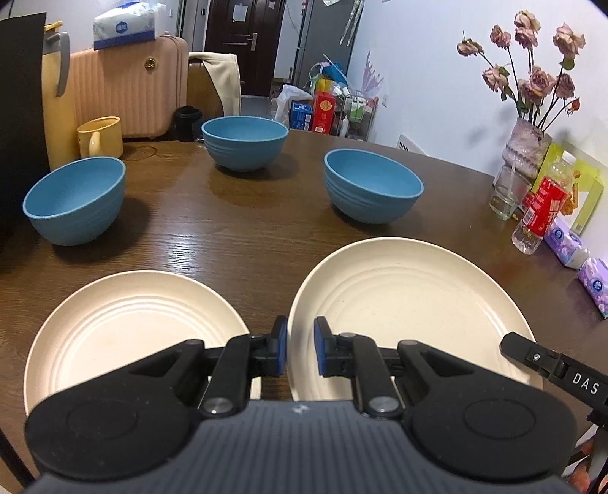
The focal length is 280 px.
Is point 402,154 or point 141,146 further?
point 402,154

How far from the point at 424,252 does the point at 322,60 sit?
10.271 ft

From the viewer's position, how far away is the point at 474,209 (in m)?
0.543

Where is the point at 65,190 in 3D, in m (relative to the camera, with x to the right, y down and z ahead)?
(-0.338, -0.090, 0.291)

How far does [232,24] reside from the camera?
338.6cm

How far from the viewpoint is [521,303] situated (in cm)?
33.8

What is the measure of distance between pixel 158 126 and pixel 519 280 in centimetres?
76.8

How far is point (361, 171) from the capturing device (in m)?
0.453

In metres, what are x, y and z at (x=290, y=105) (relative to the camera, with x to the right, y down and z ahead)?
(-0.099, -1.186, 2.065)

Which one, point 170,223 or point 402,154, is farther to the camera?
point 402,154

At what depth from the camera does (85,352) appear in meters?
0.184

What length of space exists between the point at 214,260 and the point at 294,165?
0.295 metres

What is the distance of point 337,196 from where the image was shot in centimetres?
37.5

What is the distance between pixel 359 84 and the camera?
2275mm

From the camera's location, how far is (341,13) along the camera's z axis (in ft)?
7.132

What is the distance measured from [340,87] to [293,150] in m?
1.770

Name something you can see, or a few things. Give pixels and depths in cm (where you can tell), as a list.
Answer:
- tall yellow jug [57, 95]
- cream plate [410, 311]: 19.9 cm
- red-label bottle [539, 209]: 39.6 cm
- glass [507, 195]
- yellow mug [100, 136]: 39.5 cm

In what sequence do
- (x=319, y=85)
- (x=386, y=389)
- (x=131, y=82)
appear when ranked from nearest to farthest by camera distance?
(x=386, y=389) < (x=131, y=82) < (x=319, y=85)
